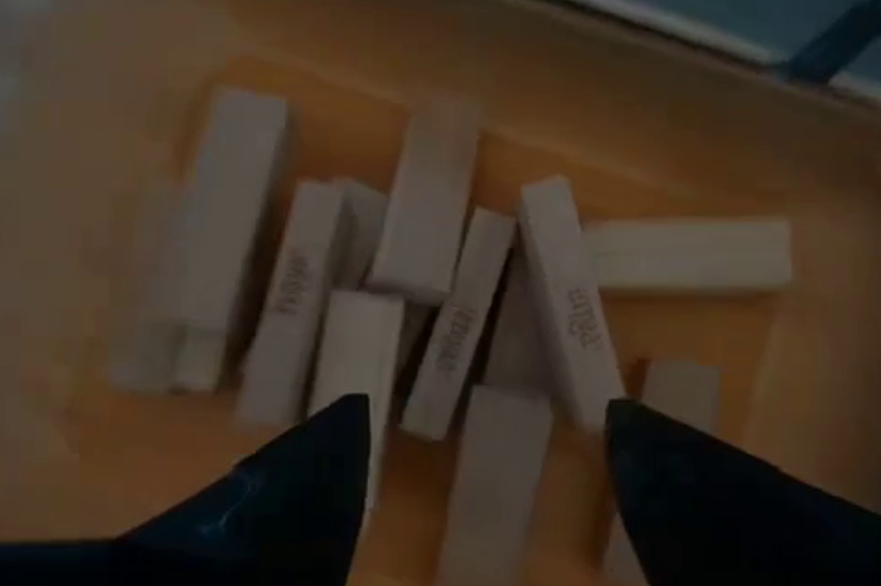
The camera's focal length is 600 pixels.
**In a straight line, how far is the pale tan wooden block at [414, 267] from the fingertips, in m?**
0.086 m.

